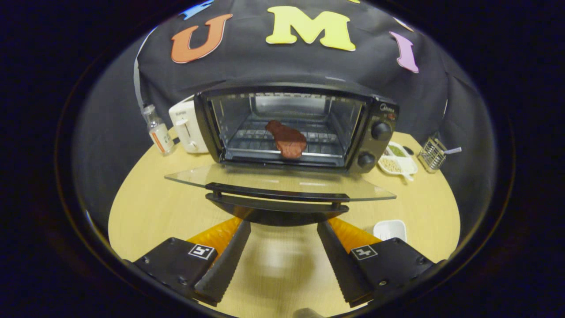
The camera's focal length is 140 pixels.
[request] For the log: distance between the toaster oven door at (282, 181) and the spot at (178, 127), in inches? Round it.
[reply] Approx. 12 inches.
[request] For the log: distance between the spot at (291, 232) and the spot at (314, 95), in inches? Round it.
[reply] Approx. 9 inches.
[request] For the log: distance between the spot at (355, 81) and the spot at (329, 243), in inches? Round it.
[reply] Approx. 24 inches.
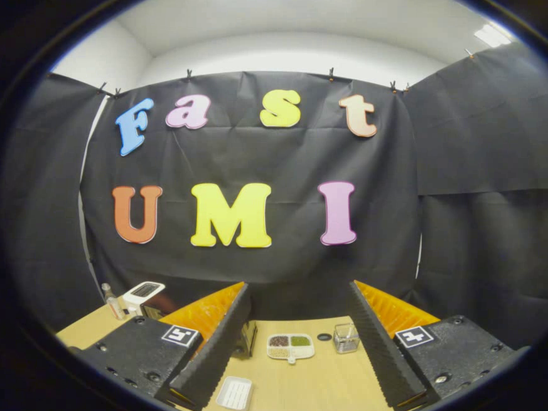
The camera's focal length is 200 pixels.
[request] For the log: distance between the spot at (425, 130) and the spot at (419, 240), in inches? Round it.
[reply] Approx. 26 inches.
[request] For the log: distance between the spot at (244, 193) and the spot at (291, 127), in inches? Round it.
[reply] Approx. 16 inches.
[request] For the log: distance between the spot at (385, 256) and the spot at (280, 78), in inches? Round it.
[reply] Approx. 46 inches.
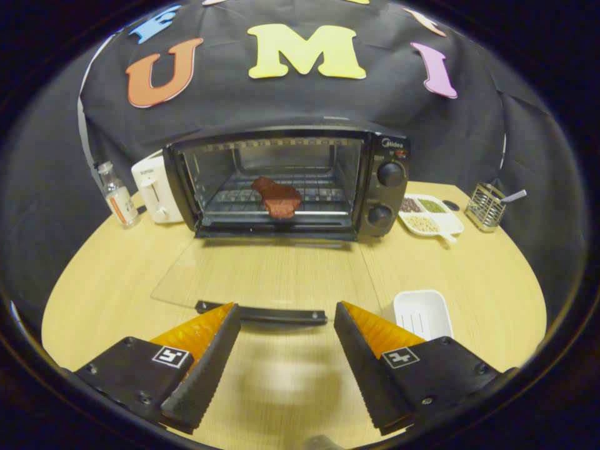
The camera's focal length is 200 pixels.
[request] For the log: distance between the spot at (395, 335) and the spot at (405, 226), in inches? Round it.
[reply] Approx. 13 inches.
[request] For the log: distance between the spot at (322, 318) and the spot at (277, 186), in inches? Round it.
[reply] Approx. 10 inches.
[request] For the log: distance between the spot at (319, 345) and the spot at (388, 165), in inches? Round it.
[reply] Approx. 10 inches.
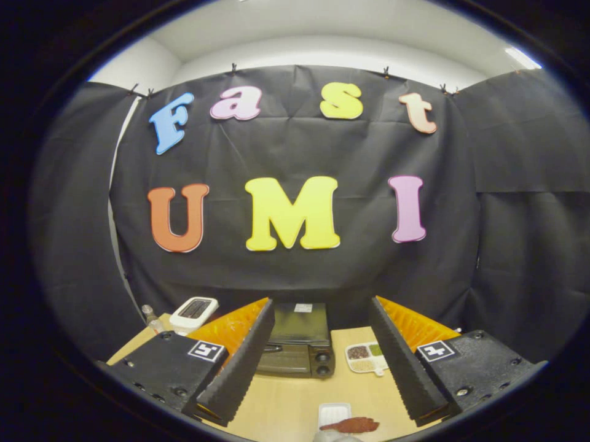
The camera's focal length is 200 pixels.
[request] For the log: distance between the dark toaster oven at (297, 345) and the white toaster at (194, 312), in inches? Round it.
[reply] Approx. 16 inches.
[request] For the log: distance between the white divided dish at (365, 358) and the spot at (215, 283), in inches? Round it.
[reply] Approx. 25 inches.
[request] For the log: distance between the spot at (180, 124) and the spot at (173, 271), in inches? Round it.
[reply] Approx. 31 inches.
